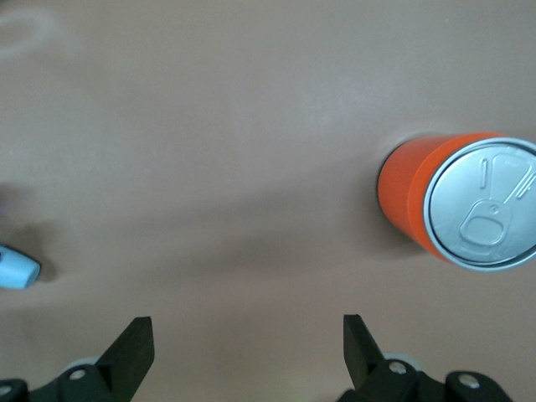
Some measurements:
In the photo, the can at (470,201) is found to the right of the gripper.
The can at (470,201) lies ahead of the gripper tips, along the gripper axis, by 22.9 centimetres.
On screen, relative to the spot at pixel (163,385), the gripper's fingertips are higher.
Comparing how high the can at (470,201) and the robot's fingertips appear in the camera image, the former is higher.
